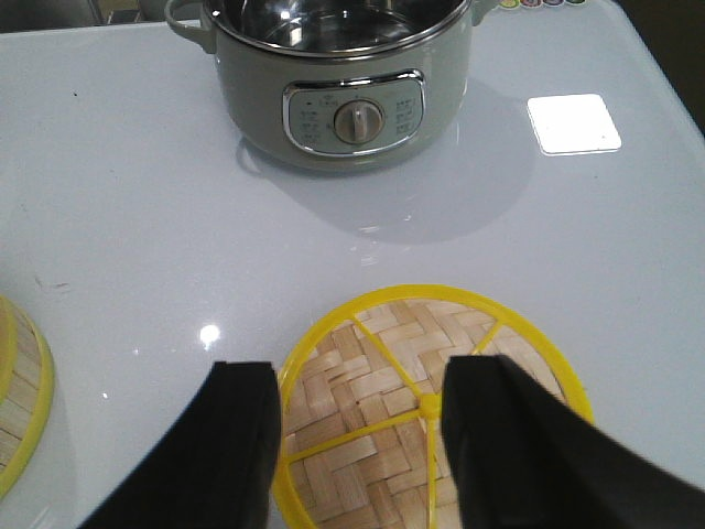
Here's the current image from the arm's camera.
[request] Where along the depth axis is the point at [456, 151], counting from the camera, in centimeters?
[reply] That's 55.2 centimeters.
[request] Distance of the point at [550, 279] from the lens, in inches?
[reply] It's about 18.1 inches away.
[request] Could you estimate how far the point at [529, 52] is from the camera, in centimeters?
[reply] Roughly 64.3 centimeters from the viewpoint.
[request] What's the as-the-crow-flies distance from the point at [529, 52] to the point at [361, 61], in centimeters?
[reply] About 31.5 centimeters apart.
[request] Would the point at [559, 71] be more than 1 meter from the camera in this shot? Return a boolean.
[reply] False
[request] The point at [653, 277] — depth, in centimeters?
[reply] Roughly 45.6 centimeters.
